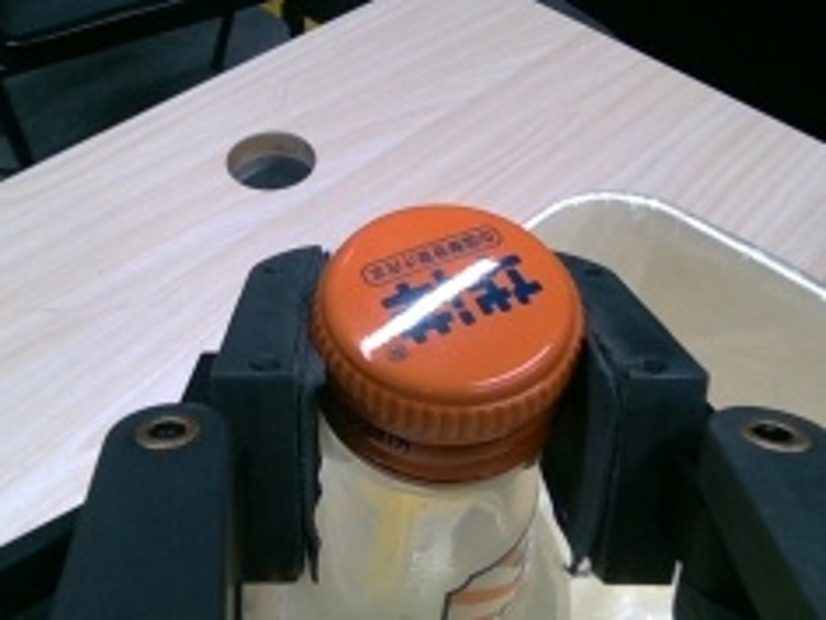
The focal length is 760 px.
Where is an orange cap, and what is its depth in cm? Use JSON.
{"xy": [449, 302], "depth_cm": 8.6}
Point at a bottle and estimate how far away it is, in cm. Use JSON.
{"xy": [432, 611], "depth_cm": 9.6}
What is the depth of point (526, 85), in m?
0.474
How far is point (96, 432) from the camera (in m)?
0.314
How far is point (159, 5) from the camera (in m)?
0.967
